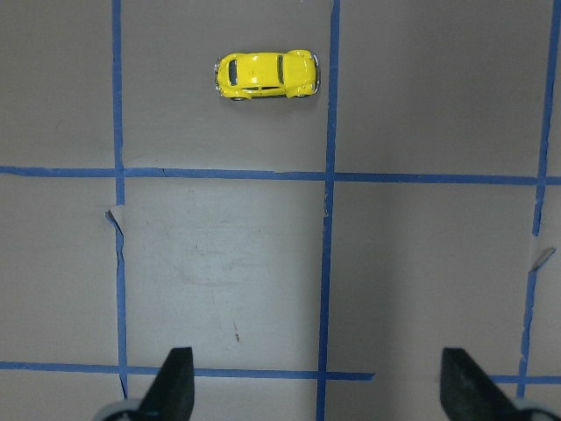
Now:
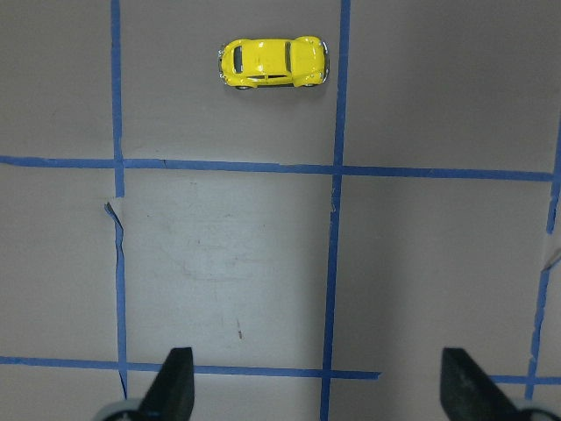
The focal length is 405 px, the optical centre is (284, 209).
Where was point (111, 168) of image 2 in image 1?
[112, 177]
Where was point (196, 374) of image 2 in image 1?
[195, 376]
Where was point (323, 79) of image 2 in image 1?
[315, 90]
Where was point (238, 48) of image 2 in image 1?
[233, 62]
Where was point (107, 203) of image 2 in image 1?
[108, 211]
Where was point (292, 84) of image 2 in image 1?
[285, 95]
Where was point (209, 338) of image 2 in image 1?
[207, 341]
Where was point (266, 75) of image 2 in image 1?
[259, 87]
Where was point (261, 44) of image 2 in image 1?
[255, 57]
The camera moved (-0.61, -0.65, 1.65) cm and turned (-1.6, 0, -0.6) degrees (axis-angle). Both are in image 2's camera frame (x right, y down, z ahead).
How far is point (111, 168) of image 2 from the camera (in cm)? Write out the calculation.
In image 1: (112, 177)
Lens distortion: small
With the camera's turn undone = (112, 177) rotated by (1.6, 0, 0.6) degrees = (112, 164)
Parallax in y = 164 - 168 = -4 px, too small to triangulate
Depth by eye: about 44.8 cm
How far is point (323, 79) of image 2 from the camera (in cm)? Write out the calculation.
In image 1: (315, 90)
Lens distortion: small
With the camera's turn undone = (315, 90) rotated by (1.6, 0, 0.6) degrees = (317, 78)
Parallax in x = 317 - 323 = -6 px, too small to triangulate
Depth by eye: about 42.6 cm
